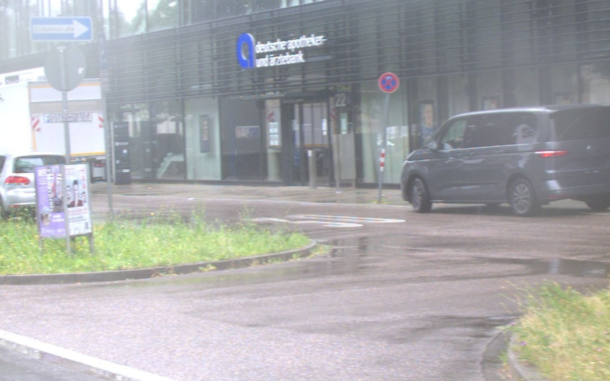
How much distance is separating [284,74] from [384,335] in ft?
105

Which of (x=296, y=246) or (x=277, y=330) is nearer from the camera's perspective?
(x=277, y=330)

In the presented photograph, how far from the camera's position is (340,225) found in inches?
1090

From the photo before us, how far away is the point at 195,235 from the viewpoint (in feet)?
68.2

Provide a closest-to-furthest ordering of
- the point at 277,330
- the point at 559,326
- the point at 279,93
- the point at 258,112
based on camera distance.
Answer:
the point at 559,326
the point at 277,330
the point at 258,112
the point at 279,93

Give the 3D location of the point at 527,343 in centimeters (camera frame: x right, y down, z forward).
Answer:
(168, 115, 1185)

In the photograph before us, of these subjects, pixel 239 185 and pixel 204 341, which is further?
pixel 239 185

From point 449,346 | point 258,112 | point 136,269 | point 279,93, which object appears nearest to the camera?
point 449,346

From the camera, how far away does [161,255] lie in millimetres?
19075

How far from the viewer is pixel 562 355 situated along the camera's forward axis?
949cm

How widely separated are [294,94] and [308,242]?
22.9 meters

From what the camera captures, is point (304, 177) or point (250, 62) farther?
point (250, 62)

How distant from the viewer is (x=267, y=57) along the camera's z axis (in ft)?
145

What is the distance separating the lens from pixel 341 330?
497 inches

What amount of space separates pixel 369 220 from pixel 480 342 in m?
16.5

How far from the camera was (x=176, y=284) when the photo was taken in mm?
18311

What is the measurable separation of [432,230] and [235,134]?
74.2 ft

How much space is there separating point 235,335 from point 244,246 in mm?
7795

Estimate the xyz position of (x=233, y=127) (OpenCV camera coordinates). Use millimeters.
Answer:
(-2517, -2192, 54551)

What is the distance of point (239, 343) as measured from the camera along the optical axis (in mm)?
12022

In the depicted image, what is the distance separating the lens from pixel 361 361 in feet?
36.2

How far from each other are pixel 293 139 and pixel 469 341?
130 feet

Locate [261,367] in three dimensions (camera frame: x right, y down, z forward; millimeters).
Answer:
(-300, 1215, 10765)
